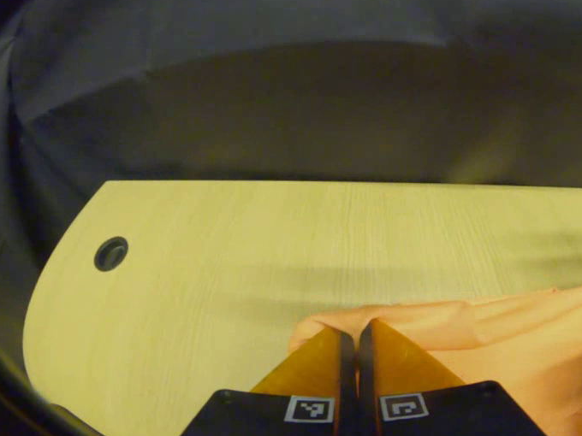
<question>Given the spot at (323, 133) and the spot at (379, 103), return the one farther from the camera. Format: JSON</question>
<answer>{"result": "spot at (323, 133)"}</answer>
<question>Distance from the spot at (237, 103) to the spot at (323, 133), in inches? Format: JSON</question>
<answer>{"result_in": 3.9}</answer>
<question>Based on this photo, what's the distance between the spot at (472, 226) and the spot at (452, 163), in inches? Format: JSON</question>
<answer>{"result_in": 3.5}</answer>
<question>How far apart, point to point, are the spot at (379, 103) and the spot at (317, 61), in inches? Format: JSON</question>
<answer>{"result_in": 3.0}</answer>
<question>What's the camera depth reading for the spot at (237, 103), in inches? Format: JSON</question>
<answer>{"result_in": 10.1}</answer>
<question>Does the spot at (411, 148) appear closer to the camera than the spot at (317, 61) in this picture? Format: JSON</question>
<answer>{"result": false}</answer>
